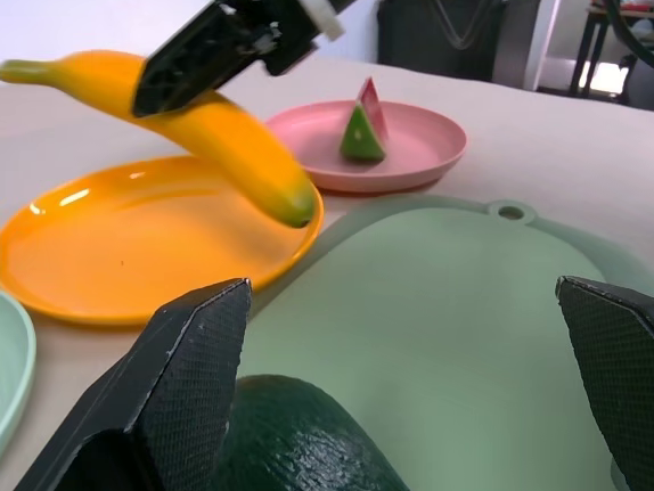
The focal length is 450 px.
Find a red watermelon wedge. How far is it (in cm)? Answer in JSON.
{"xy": [362, 128], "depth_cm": 39.3}
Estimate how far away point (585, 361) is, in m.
0.093
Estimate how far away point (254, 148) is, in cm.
24.5
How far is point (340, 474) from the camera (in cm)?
11.4
